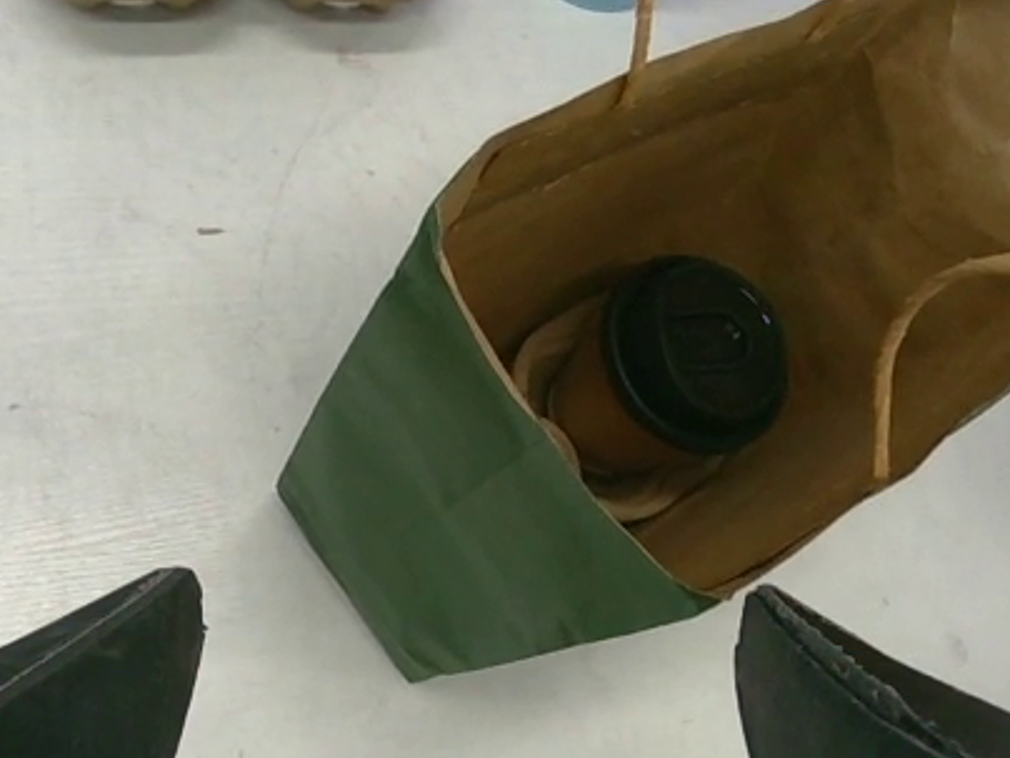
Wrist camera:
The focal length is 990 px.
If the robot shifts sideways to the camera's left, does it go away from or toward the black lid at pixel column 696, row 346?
Away from
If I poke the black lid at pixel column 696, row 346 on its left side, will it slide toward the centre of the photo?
No
